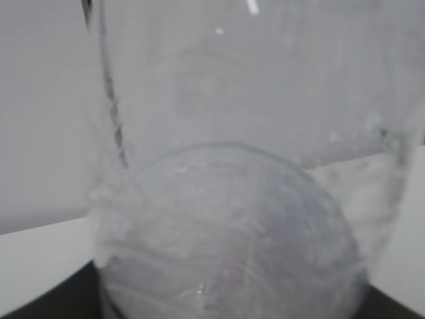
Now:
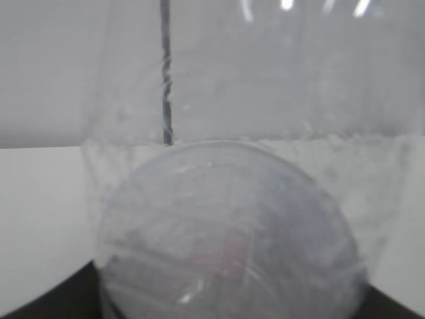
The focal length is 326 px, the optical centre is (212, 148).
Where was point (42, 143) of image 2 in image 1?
[6, 229]
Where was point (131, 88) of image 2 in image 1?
[86, 163]
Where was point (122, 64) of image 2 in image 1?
[74, 143]
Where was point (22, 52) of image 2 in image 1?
out of view
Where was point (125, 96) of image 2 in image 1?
[81, 171]
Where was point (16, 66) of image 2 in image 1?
out of view
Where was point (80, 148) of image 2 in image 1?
[43, 228]
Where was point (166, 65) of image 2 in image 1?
[116, 137]
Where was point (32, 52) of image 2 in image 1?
out of view
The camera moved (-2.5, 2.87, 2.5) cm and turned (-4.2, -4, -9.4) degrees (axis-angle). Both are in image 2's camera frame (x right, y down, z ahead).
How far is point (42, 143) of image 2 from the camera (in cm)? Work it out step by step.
In image 1: (6, 229)
Lens distortion: small
Corrected for the turn = (6, 229) rotated by (4.2, 4, 9.4) degrees = (31, 170)
Parallax in y = 170 - 143 = 27 px
Pixels from centre = 170 - 148 = 22 px
Depth = (focal length * move down - pixels from centre * move ahead) / parallax = (326 * 2.87 - 22 * 2.5) / 27 = (935.62 - 55) / 27 = 880.62 / 27 = 32.6 cm
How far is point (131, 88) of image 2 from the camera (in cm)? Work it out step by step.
In image 1: (86, 163)
Lens distortion: small
Corrected for the turn = (86, 163) rotated by (4.2, 4, 9.4) degrees = (112, 121)
Parallax in y = 121 - 88 = 33 px
Pixels from centre = 121 - 148 = -27 px
Depth = (focal length * move down - pixels from centre * move ahead) / parallax = (326 * 2.87 - (-27) * 2.5) / 33 = (935.62 - (-67.5)) / 33 = 1003.12 / 33 = 30.4 cm
